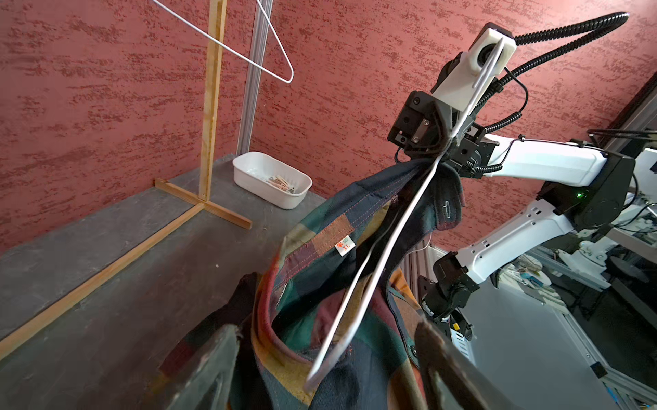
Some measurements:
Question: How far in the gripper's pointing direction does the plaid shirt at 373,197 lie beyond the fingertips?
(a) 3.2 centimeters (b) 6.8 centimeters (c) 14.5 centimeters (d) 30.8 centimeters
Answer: c

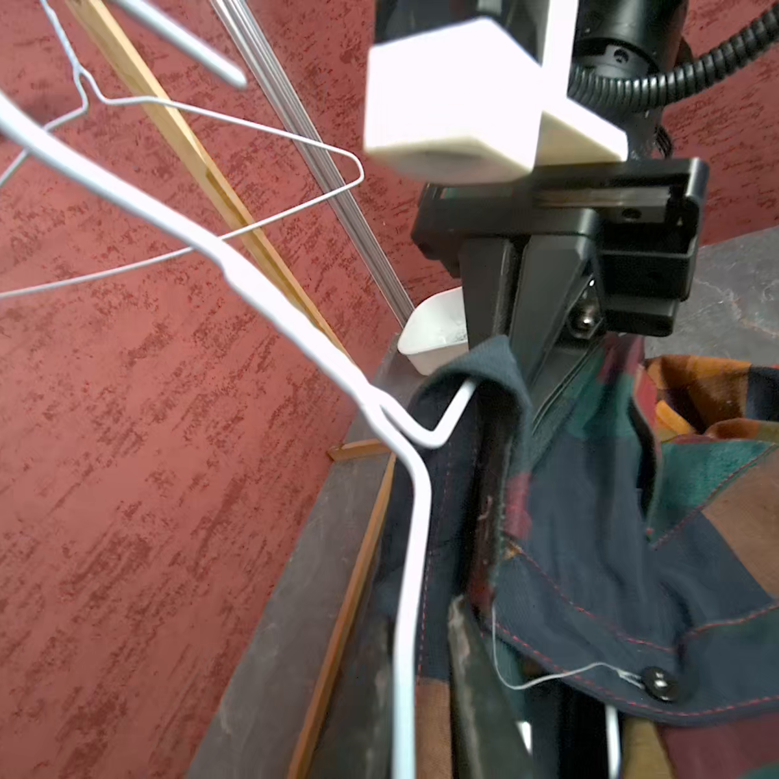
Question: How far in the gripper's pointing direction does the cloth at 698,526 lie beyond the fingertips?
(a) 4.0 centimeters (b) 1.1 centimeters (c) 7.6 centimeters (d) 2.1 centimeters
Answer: c

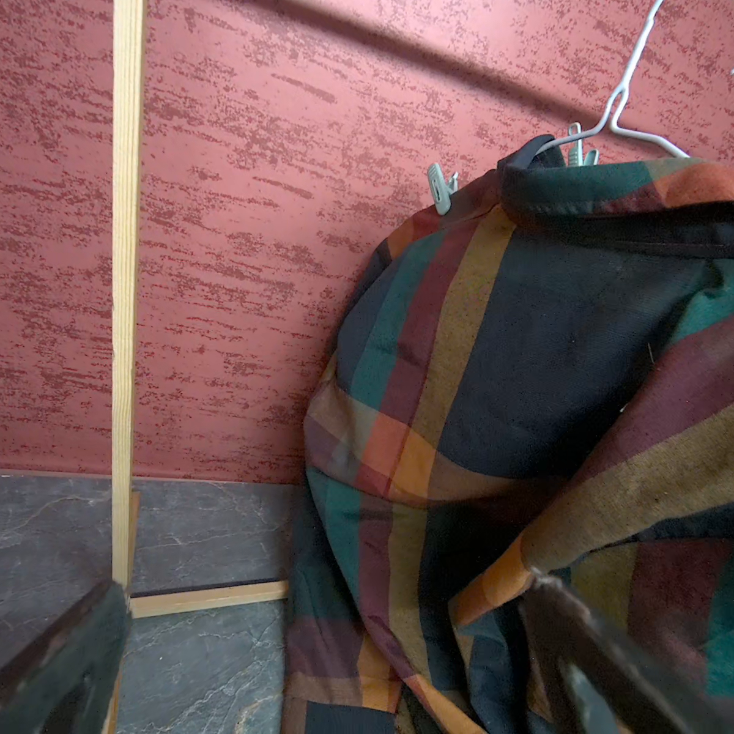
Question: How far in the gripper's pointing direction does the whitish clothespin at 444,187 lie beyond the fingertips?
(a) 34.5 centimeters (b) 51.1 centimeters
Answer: a

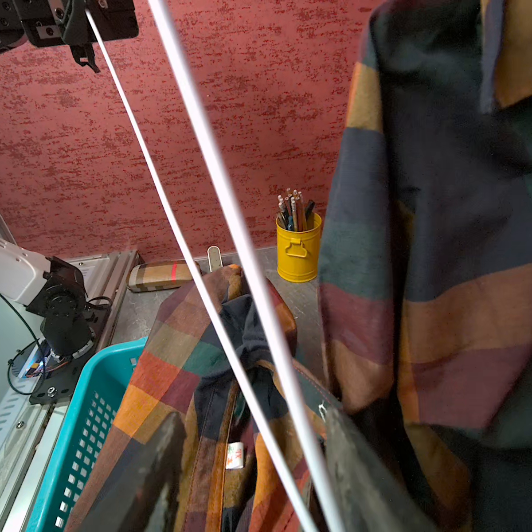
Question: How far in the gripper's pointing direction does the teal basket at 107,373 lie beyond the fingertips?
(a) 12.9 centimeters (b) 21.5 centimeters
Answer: b

